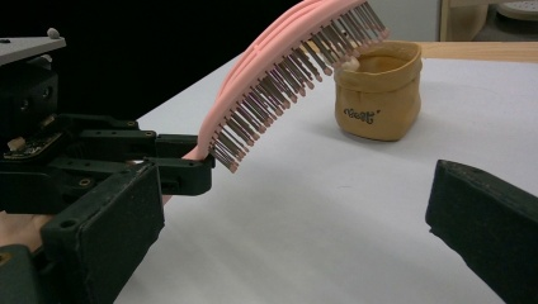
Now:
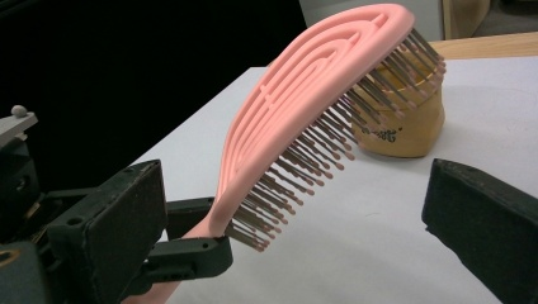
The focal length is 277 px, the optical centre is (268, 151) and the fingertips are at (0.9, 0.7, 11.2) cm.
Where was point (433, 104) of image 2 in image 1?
[410, 91]
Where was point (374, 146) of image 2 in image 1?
[353, 127]
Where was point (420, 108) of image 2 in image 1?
[398, 93]
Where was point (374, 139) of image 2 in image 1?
[354, 120]
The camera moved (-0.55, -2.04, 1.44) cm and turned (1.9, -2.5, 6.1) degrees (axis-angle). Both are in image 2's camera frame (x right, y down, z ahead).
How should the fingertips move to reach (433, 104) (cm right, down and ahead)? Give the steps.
Match in image 1: (410, 91)
Lens distortion: small
Without the rotation = (410, 91) rotated by (-1.9, 2.5, -6.1) degrees = (418, 84)
Shift in y = 84 - 104 = -20 px
Pixels from centre = 84 - 151 = -67 px
Depth = (focal length × move down - pixels from centre × move ahead) / shift = (277 × (-2.04) - (-67) × 1.44) / (-20) = (-565.08 - (-96.48)) / (-20) = -468.6 / (-20) = 23.4 cm
Right of the camera ≈ 14.1 cm
Down from the camera ≈ -4.0 cm
From the fingertips = (right, down, depth) - fingertips = (14.1, -4.0, 23.4) - (0.9, 0.7, 11.2) = (13.2, -4.7, 12.2) cm
Between the fingers? no
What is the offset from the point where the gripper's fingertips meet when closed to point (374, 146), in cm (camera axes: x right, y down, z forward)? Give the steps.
Match in image 1: (353, 127)
Lens distortion: small
Without the rotation = (353, 127) rotated by (-1.9, 2.5, -6.1) degrees = (364, 126)
Shift in y = 126 - 146 = -20 px
Pixels from centre = 126 - 151 = -25 px
Depth = (focal length × move down - pixels from centre × move ahead) / shift = (277 × (-2.04) - (-25) × 1.44) / (-20) = (-565.08 - (-36)) / (-20) = -529.08 / (-20) = 26.5 cm
Right of the camera = (x - centre x) × depth / focal length = (374 - 268) × 26.5 / 277 = 10.1 cm
Down from the camera = (y - centre y) × depth / focal length = (146 - 151) × 26.5 / 277 = -0.5 cm
From the fingertips = (right, down, depth) - fingertips = (10.1, -0.5, 26.5) - (0.9, 0.7, 11.2) = (9.2, -1.2, 15.3) cm
Between the fingers? no
